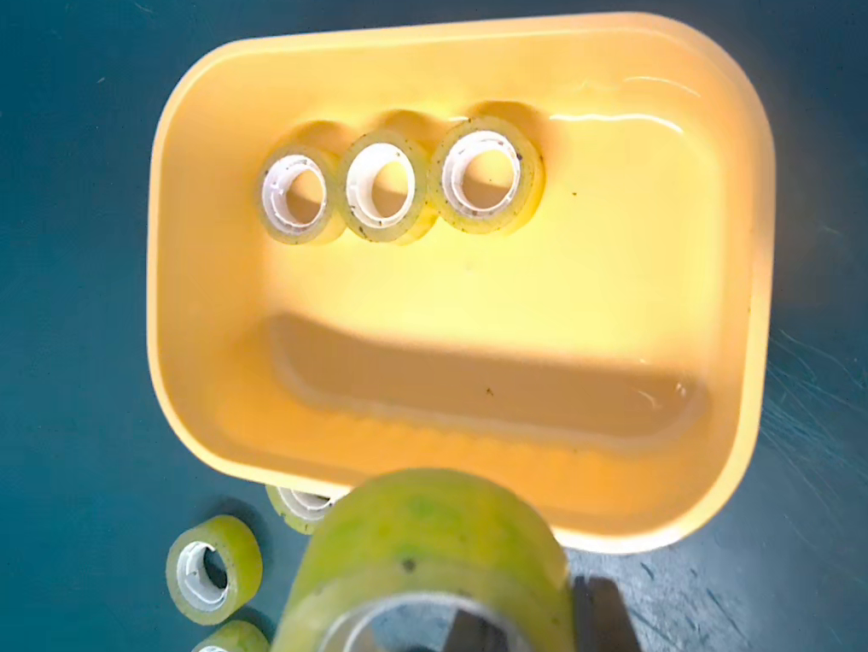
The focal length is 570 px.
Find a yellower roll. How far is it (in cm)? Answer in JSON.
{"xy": [302, 218], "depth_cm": 28.1}
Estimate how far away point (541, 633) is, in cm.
8.0
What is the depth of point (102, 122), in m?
0.337
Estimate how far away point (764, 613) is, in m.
0.237
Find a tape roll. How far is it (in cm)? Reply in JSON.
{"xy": [205, 602], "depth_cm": 30.5}
